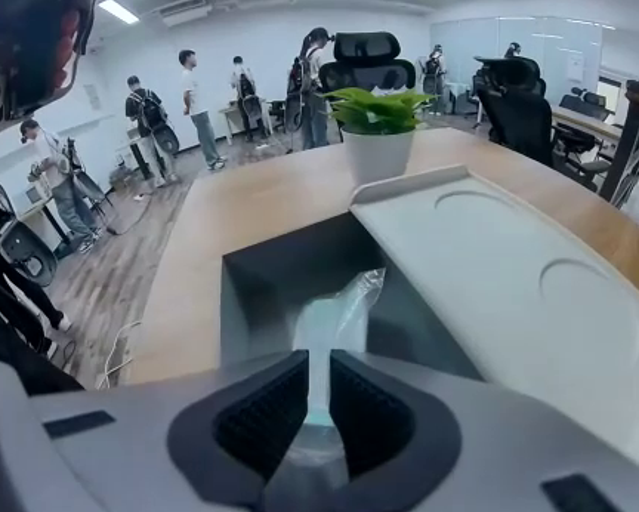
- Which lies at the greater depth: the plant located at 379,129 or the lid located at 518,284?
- The plant lies farther out.
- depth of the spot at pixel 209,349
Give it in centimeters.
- 18.5 centimeters or so.
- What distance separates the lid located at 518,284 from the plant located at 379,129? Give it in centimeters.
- Roughly 23.5 centimeters.
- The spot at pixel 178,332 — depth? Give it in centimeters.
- 20.0 centimeters from the camera.
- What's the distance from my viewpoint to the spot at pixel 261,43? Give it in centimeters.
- Estimated at 321.3 centimeters.
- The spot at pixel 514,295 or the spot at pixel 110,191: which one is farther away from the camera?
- The spot at pixel 110,191, I'd say.
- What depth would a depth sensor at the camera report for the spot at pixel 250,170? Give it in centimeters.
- It's about 49.8 centimeters away.
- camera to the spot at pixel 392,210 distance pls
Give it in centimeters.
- I'd estimate 17.5 centimeters.
